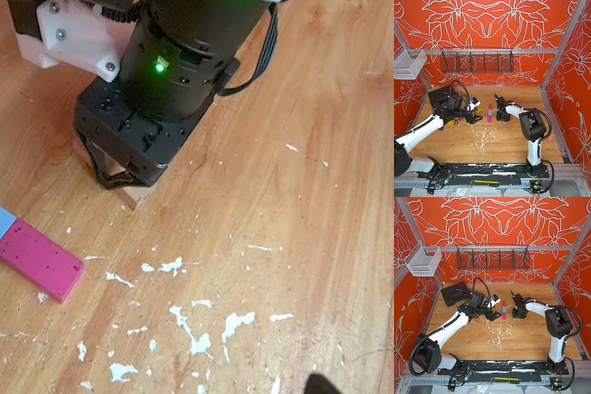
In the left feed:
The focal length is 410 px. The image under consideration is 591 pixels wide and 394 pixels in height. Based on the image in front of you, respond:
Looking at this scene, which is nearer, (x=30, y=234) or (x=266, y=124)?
(x=30, y=234)

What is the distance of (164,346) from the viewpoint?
11.83 inches

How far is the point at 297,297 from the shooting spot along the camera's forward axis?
348mm

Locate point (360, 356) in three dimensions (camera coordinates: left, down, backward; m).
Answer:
(-0.117, 0.110, -0.344)

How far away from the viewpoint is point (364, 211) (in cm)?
40.2

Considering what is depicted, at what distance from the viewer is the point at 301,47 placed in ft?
1.547

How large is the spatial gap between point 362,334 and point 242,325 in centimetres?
9.6

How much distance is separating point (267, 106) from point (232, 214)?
121mm

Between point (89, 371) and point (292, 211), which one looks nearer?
point (89, 371)

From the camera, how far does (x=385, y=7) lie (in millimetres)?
545

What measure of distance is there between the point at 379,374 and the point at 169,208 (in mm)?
191

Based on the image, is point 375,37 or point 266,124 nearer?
point 266,124

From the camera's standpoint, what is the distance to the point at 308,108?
43.6cm

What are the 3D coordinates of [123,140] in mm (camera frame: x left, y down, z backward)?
(47, -34, -250)

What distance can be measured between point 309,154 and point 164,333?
21.0 cm

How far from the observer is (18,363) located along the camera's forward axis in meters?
0.266

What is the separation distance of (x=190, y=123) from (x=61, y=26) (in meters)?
0.096

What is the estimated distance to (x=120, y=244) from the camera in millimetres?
320

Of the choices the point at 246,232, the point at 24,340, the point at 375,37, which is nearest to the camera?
the point at 24,340

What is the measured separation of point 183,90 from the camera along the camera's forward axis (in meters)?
0.231

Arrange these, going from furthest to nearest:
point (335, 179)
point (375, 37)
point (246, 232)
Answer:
point (375, 37), point (335, 179), point (246, 232)

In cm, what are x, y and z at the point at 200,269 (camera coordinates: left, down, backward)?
(0.0, 5.2, -33.2)

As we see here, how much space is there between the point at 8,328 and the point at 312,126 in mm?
323
